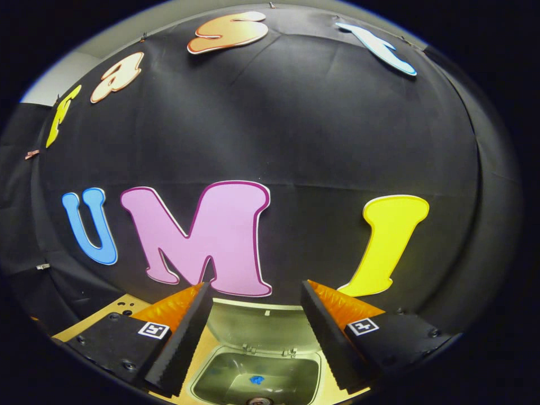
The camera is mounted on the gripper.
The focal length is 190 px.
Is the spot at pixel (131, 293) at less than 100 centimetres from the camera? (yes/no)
yes
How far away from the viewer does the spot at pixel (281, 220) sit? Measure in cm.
Relative to the camera, the spot at pixel (281, 220) sits at a depth of 31.2 centimetres.
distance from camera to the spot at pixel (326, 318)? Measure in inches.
From the viewpoint of this photo, the spot at pixel (326, 318) is 3.2 inches away.
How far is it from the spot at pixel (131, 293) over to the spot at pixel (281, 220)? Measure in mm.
The spot at pixel (131, 293) and the spot at pixel (281, 220) are 738 millimetres apart.
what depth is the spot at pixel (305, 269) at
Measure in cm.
The z-distance from the camera to the spot at pixel (305, 269) is 33.9 centimetres.
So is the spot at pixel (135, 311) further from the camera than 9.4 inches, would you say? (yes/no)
yes
